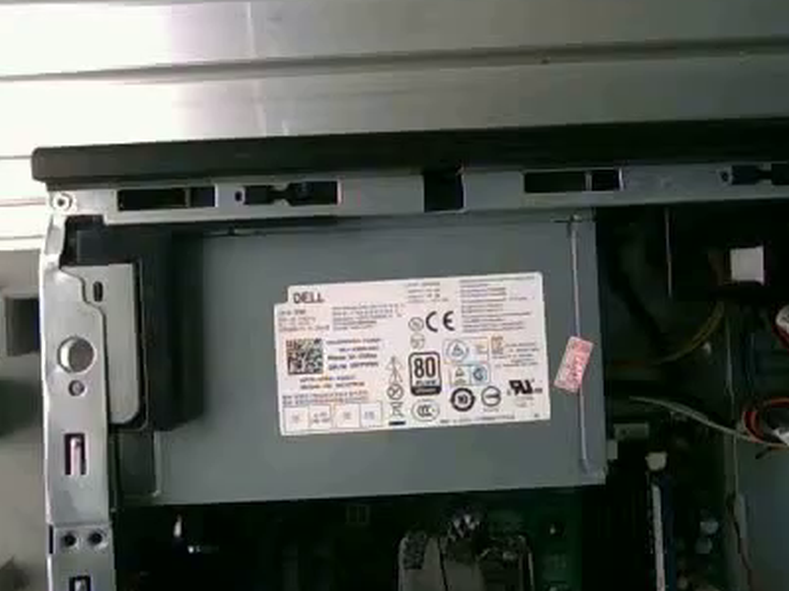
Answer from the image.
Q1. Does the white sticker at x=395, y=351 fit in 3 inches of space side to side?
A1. Yes

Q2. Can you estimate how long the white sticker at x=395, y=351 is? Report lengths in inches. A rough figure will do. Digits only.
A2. 3

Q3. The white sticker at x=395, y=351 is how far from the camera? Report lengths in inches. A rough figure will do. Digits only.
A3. 9

